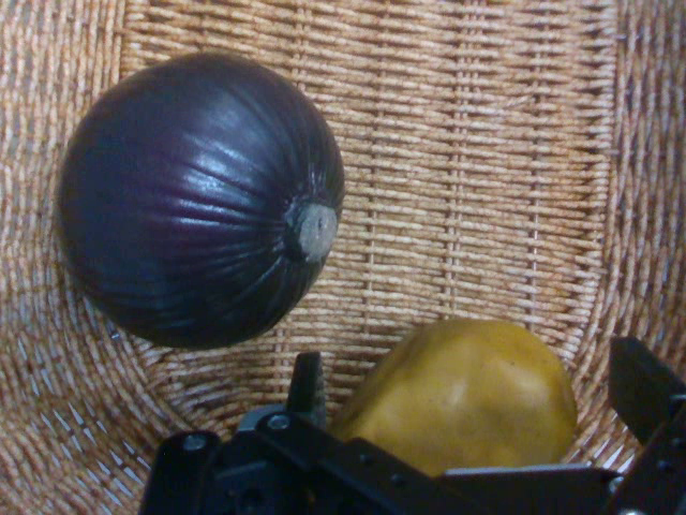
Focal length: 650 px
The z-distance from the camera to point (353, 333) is 22.6 centimeters.
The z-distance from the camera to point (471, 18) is 23.2 centimeters.
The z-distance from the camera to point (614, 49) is 23.3 centimeters.
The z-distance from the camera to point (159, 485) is 10.9 centimeters.
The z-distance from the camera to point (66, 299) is 21.2 centimeters.
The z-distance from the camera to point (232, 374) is 22.3 centimeters.
